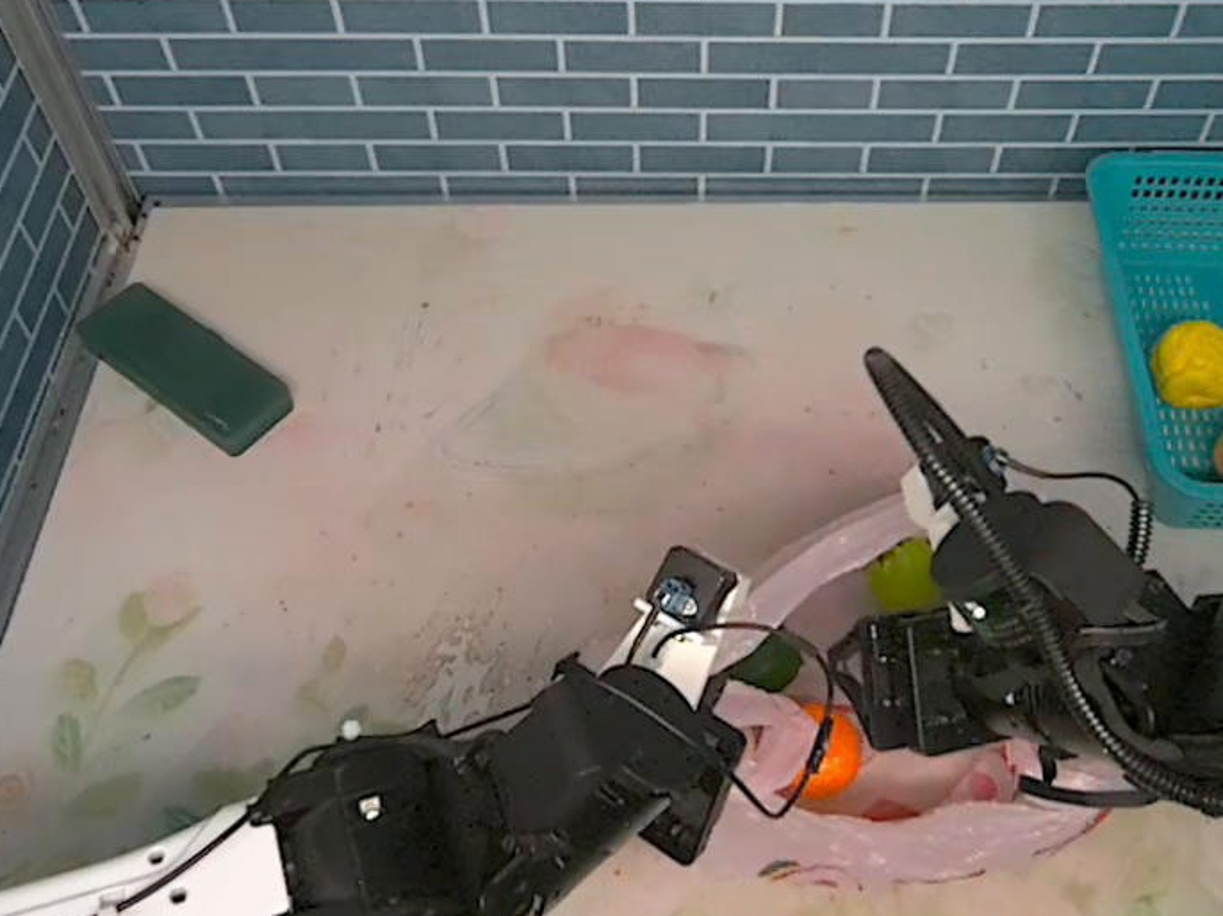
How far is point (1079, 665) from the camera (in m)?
0.512
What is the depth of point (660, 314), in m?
1.166
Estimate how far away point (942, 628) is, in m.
0.633
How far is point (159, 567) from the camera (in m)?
1.005
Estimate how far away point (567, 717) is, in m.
0.511
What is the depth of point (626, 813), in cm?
51.8
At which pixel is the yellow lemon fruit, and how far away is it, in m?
(1197, 360), 1.054 m
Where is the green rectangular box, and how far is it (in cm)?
(225, 394), 110.1 cm
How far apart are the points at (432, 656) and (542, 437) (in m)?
0.210
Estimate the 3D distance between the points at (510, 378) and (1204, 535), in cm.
57.0
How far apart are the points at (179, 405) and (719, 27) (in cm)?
55.3
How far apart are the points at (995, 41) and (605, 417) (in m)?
0.469
